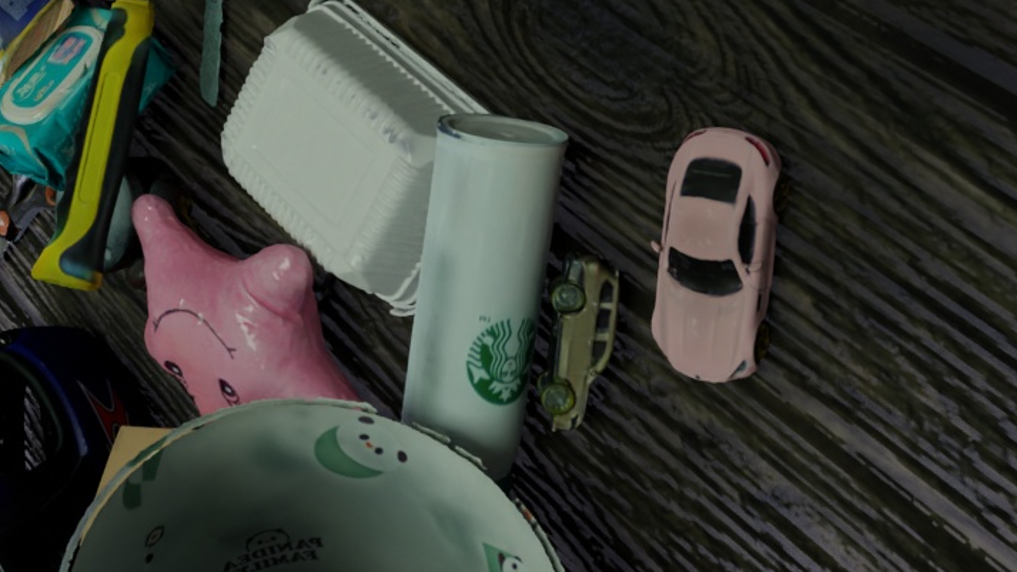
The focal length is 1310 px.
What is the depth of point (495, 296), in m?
0.647
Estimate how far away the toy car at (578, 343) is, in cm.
66.4
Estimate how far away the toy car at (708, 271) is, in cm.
61.9
